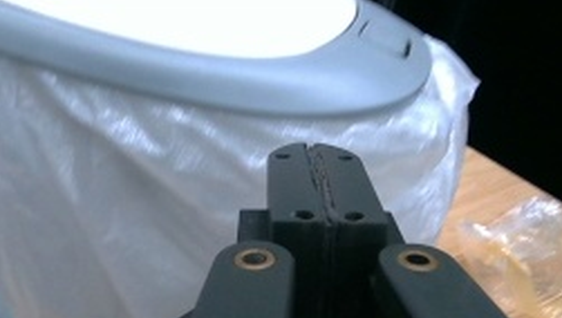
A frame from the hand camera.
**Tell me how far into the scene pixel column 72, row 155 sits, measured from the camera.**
Looking through the camera, pixel column 72, row 155 is about 14.5 centimeters away.

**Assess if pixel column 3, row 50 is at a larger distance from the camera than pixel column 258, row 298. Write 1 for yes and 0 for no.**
1

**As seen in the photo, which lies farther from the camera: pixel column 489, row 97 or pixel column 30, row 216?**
In this photo, of pixel column 489, row 97 and pixel column 30, row 216, the more distant one is pixel column 489, row 97.

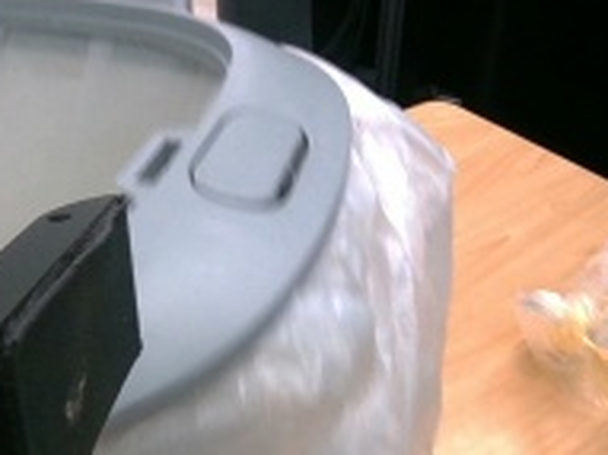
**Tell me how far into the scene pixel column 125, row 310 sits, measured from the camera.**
Looking through the camera, pixel column 125, row 310 is about 10.2 centimeters away.

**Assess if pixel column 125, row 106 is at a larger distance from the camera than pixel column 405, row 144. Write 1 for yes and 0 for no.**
1

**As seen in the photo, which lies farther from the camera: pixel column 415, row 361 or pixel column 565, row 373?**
In this photo, of pixel column 415, row 361 and pixel column 565, row 373, the more distant one is pixel column 565, row 373.

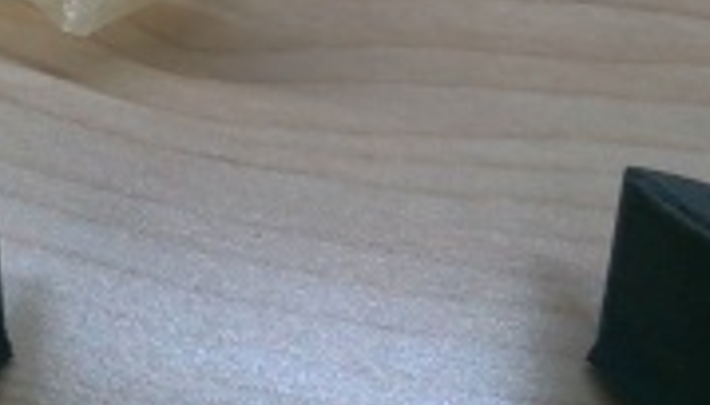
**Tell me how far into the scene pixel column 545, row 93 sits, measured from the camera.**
Looking through the camera, pixel column 545, row 93 is about 12.8 centimeters away.

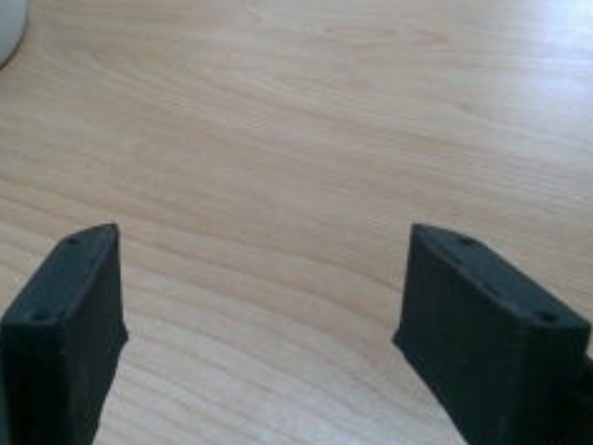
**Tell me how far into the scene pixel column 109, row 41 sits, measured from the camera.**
Looking through the camera, pixel column 109, row 41 is about 30.9 centimeters away.

